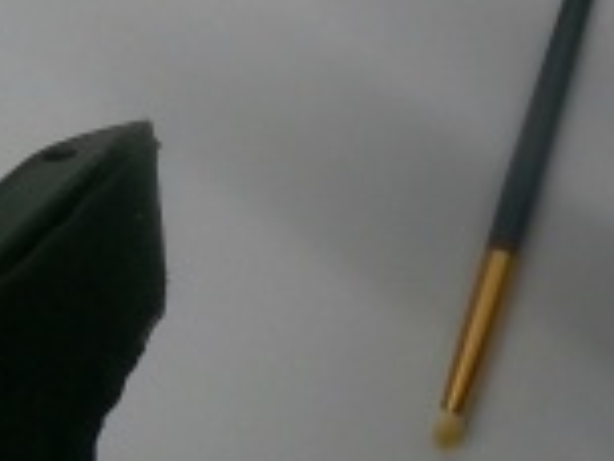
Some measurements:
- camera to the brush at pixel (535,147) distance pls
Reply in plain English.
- The brush at pixel (535,147) is at a depth of 0.196 meters.
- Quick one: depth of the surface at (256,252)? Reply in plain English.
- The z-distance from the camera to the surface at (256,252) is 0.206 meters.
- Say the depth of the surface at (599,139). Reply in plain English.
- The range from the camera to the surface at (599,139) is 0.194 meters.
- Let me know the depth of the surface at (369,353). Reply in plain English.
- The range from the camera to the surface at (369,353) is 0.199 meters.
